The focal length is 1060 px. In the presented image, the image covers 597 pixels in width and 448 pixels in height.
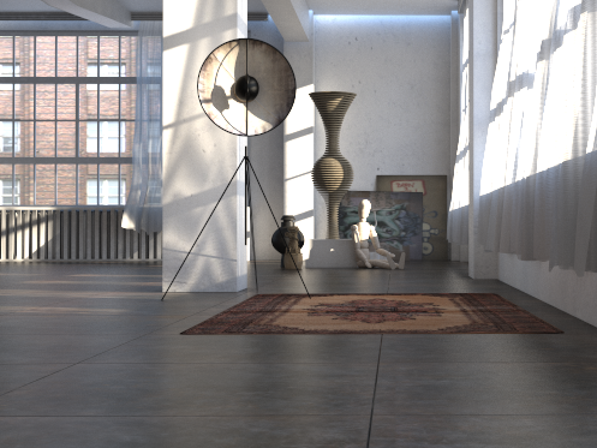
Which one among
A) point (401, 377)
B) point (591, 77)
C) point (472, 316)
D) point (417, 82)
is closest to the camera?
point (401, 377)

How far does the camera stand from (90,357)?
4185 mm

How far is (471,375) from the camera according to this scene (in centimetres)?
352

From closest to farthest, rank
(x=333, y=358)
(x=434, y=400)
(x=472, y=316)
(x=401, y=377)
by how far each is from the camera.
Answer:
(x=434, y=400)
(x=401, y=377)
(x=333, y=358)
(x=472, y=316)

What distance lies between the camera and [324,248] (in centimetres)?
1391

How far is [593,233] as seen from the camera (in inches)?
181

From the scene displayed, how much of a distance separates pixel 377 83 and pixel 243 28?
8.68 meters

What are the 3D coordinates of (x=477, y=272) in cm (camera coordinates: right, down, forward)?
(177, 48, 1039)

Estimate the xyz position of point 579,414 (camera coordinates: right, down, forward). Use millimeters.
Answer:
(736, 501, 2732)

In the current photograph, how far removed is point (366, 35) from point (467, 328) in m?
12.7

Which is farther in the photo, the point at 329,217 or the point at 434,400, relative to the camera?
the point at 329,217

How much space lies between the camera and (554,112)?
208 inches

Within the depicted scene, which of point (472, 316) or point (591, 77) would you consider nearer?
point (591, 77)

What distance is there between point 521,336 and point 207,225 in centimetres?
418

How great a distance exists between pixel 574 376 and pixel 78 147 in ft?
49.4

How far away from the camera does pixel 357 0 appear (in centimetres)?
1611

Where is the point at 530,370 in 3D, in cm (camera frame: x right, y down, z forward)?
(80, 51, 361)

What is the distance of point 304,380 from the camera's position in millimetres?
3467

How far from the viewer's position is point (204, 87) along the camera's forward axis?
26.2 ft

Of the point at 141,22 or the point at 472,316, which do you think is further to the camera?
the point at 141,22

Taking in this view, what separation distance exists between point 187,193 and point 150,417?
5.79m

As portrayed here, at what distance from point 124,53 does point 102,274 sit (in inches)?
258

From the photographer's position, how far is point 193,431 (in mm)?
2611
